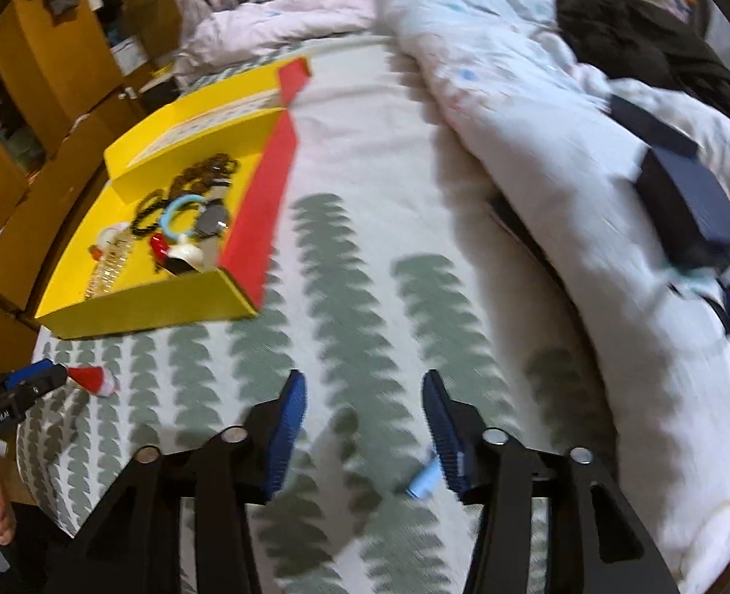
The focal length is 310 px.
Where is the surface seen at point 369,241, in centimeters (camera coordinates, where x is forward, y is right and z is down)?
(24.0, 0.4, -4.4)

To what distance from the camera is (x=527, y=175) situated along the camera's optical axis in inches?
7.28

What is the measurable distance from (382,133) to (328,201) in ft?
0.419

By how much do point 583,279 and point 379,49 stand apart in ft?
2.255

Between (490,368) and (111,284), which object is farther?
(111,284)

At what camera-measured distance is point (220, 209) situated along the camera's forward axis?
26.3cm

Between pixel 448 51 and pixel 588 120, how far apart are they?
0.247 meters

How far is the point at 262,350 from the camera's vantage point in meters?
0.201

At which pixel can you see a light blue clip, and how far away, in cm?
(424, 479), 13.9 cm

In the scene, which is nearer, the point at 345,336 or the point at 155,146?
the point at 345,336

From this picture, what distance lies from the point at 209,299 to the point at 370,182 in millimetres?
184

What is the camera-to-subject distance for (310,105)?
0.388 m

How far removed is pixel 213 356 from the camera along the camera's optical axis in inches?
7.93

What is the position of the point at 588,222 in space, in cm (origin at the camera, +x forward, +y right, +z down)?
(13.9, 12.9, -4.3)

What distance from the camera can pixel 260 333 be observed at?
0.207 m

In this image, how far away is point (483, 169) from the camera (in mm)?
275

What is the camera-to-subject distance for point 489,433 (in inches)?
3.00

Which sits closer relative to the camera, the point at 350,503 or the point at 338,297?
the point at 350,503

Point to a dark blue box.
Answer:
(690, 201)
